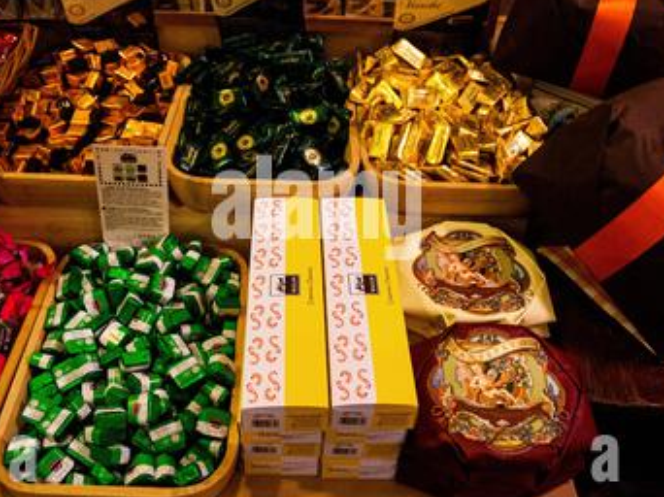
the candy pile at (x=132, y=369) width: 0.227 metres
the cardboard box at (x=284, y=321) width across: 0.080 metres
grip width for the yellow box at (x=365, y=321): 0.079 metres
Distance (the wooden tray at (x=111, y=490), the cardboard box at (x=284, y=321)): 0.246 metres
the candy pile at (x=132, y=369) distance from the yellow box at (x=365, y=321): 0.276 metres
